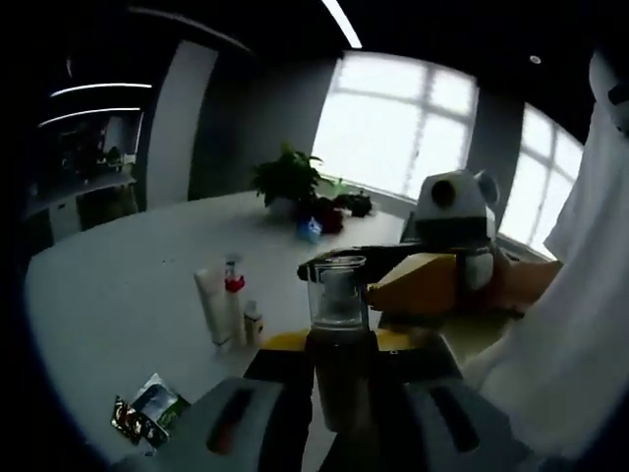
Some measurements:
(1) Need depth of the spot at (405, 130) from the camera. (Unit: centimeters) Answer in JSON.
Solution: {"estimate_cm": 191.3}
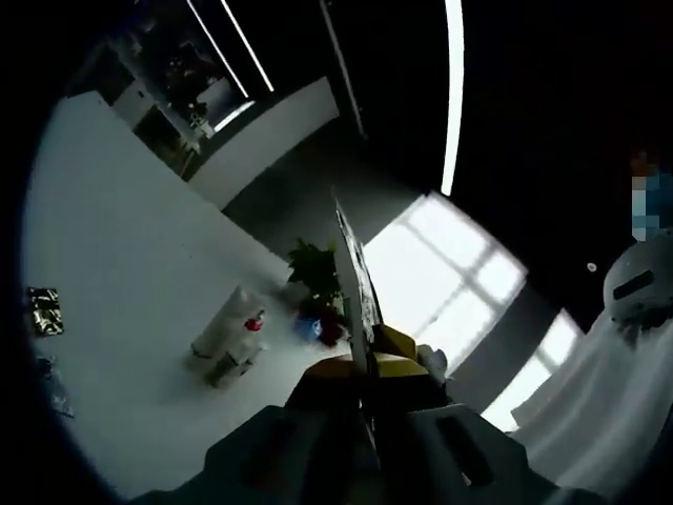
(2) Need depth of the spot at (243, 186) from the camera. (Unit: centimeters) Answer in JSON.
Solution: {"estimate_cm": 255.9}
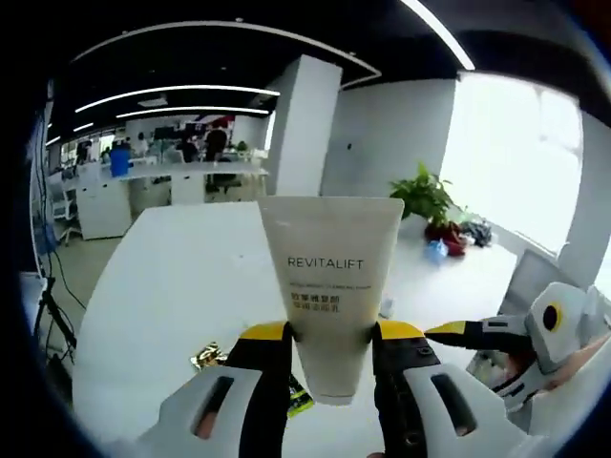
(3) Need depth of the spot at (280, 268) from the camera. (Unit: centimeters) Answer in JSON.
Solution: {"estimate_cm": 8.8}
